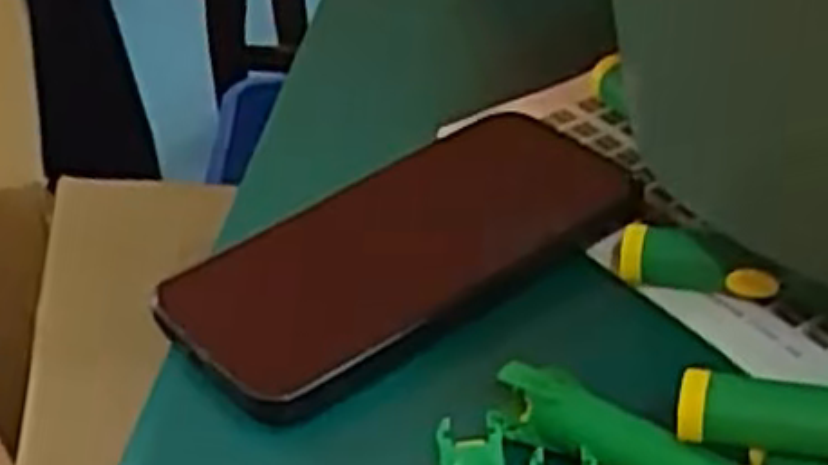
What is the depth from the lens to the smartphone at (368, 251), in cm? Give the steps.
Edge pixels: (203, 368), (606, 156)
Physical span across the view ≈ 15.5 cm
Span in pixels = √((606 - 203)² + (368 - 156)²) = 455 px
Focal length ≈ 1270 px
Distance from the camera = focal length × physical span / span in pixels = 1270 × 15.5 / 455 = 43.3 cm
